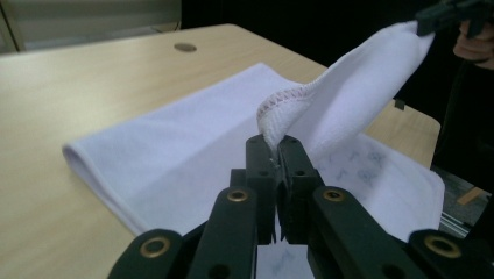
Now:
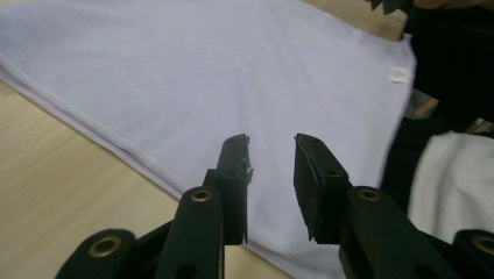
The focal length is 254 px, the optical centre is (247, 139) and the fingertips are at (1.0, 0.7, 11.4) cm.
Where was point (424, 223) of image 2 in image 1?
out of view
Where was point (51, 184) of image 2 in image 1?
out of view
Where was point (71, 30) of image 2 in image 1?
[149, 148]
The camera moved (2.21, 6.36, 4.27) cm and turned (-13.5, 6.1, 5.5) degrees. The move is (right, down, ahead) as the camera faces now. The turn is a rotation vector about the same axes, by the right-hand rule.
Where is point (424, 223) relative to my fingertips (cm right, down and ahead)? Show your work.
In image 1: out of view, so can't triangulate
Depth ≈ 24.8 cm
Right of the camera ≈ 17.6 cm
Down from the camera ≈ 8.3 cm
From the fingertips = (right, down, depth) − fingertips = (17.6, 8.3, 24.8) − (1.0, 0.7, 11.4) = (16.6, 7.6, 13.4) cm
Would the fingertips close on that exact spot? no
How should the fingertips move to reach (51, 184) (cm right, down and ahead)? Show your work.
In image 1: out of view, so can't triangulate
Depth ≈ 16.6 cm
Right of the camera = (x − centre x) × depth ÷ focal length = (51 − 247) × 16.6 ÷ 254 = -12.8 cm
Down from the camera = (y − centre y) × depth ÷ focal length = (184 − 139) × 16.6 ÷ 254 = 2.9 cm
From the fingertips = (right, down, depth) − fingertips = (-12.8, 2.9, 16.6) − (1.0, 0.7, 11.4) = (-13.8, 2.2, 5.2) cm
Would the fingertips close on that exact spot? no
